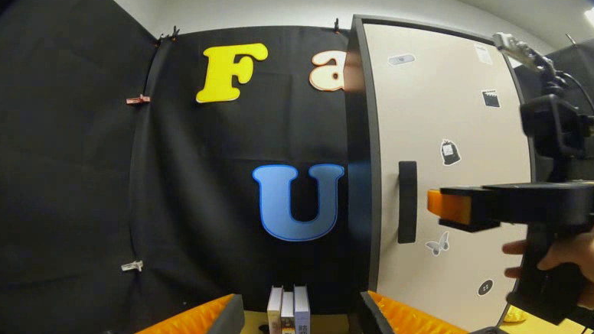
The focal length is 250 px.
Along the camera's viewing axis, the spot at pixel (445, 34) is 40 centimetres out.
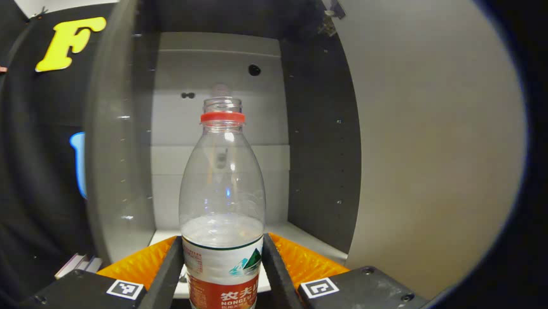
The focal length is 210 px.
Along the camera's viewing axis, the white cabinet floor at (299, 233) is 48 centimetres out.
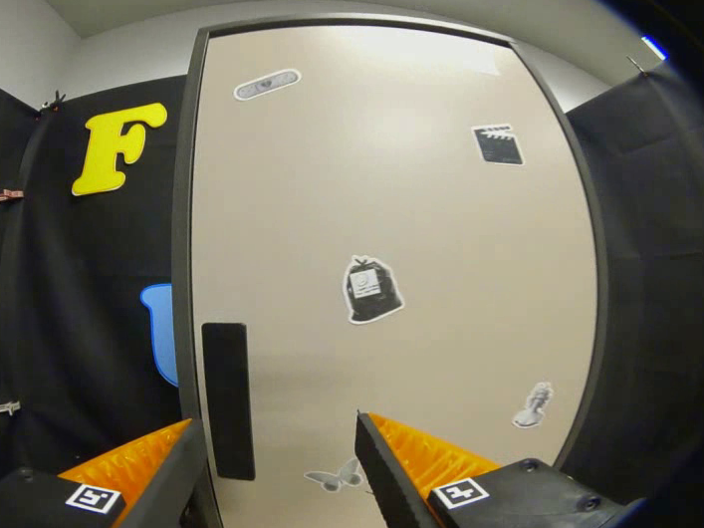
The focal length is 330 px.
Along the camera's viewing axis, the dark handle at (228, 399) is 20 centimetres out.
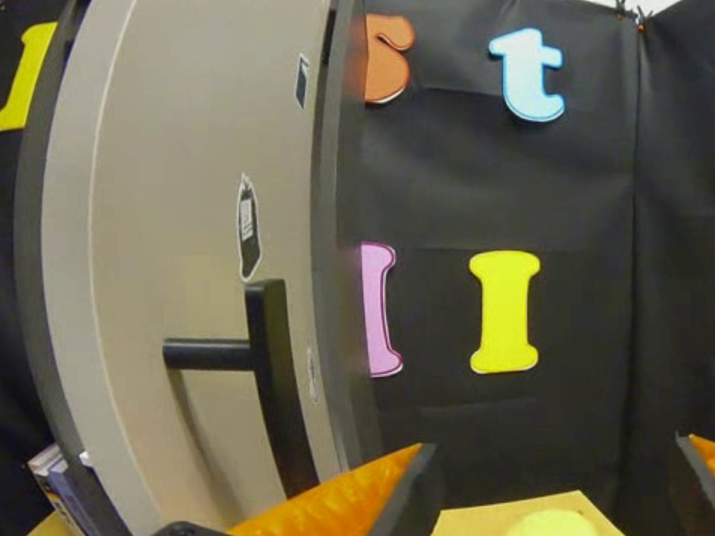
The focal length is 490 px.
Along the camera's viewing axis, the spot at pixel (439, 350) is 27 centimetres out.
